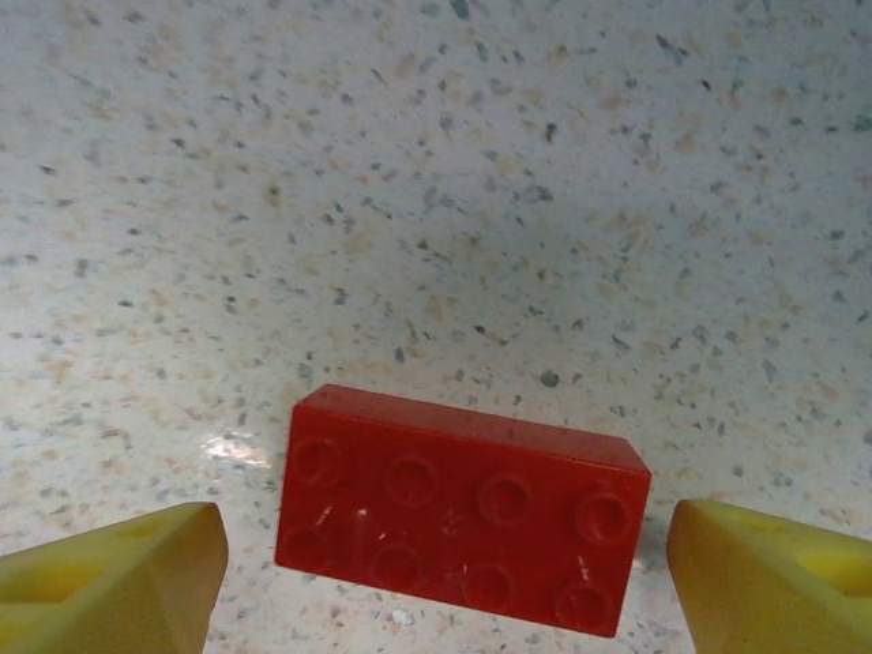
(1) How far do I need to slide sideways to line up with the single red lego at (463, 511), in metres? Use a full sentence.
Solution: In the left-right direction, the single red lego at (463, 511) is displaced from the claw by 0.003 m to the right.
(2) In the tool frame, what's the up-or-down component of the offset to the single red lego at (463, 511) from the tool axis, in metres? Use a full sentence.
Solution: To bring the jaws onto the single red lego at (463, 511) vertically in the wrist view, the gripper should travel 0.004 m up.
